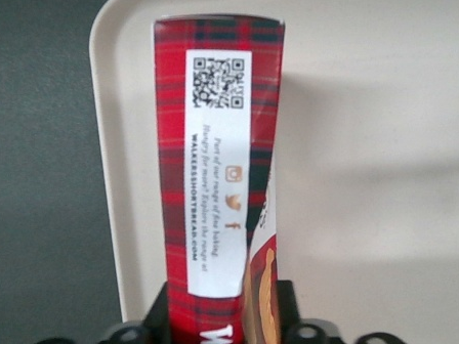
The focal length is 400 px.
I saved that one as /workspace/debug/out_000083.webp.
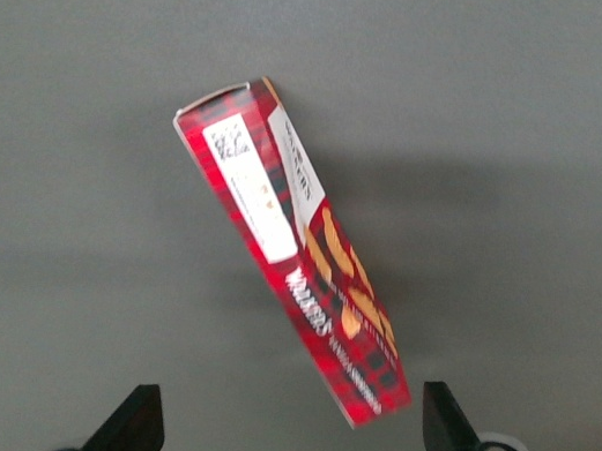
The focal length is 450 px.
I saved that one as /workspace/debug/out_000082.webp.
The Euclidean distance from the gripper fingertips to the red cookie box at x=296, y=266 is 8.1cm.
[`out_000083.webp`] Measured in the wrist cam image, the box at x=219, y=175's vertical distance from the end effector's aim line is 5.8cm up.
